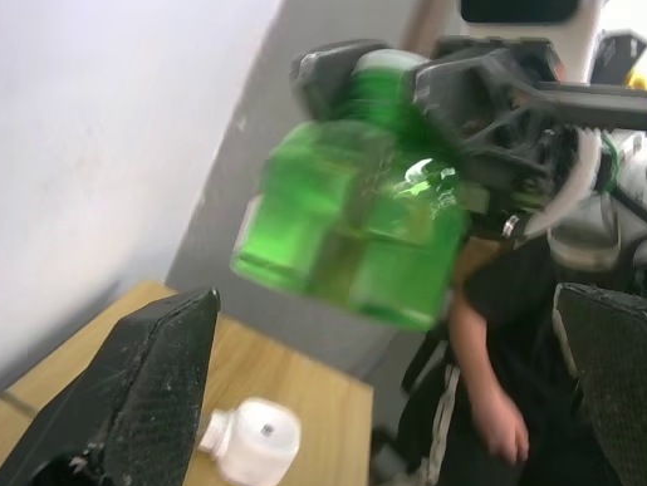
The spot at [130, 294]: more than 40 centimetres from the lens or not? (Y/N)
Y
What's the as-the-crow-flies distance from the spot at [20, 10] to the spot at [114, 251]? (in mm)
300
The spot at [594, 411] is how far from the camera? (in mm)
85
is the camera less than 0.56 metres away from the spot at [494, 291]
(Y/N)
N
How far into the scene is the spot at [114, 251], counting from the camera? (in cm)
51.5
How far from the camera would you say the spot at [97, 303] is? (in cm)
52.7
